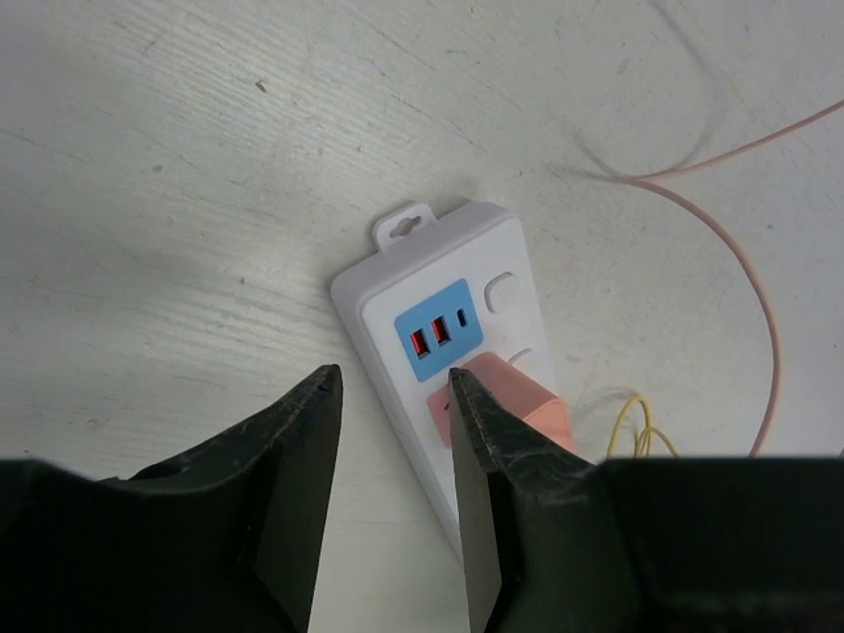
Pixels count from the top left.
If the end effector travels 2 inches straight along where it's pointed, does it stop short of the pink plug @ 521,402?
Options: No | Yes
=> No
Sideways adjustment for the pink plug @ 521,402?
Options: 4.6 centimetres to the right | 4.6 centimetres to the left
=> 4.6 centimetres to the right
